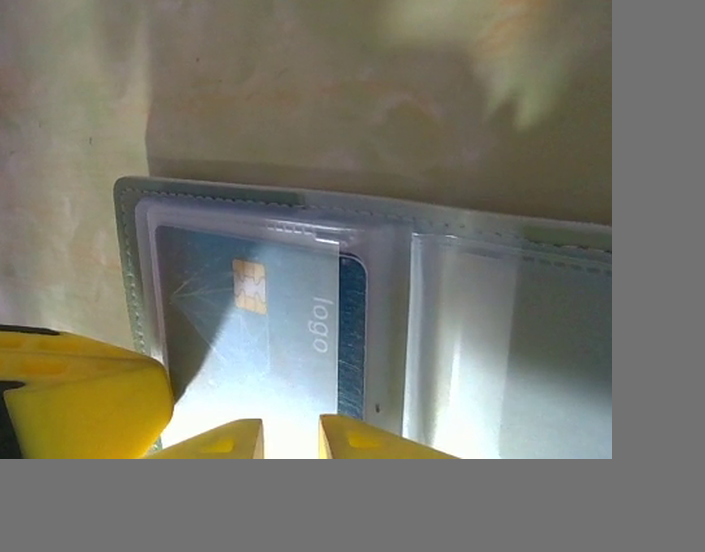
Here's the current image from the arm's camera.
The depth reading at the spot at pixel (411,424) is 93 millimetres.
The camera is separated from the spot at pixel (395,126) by 92 millimetres.
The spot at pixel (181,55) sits 118 millimetres from the camera.
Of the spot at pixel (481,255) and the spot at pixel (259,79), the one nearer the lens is the spot at pixel (481,255).
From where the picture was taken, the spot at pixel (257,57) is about 106 millimetres away.
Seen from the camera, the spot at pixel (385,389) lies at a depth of 93 millimetres.
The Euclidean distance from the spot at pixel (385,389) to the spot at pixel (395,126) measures 48 millimetres.
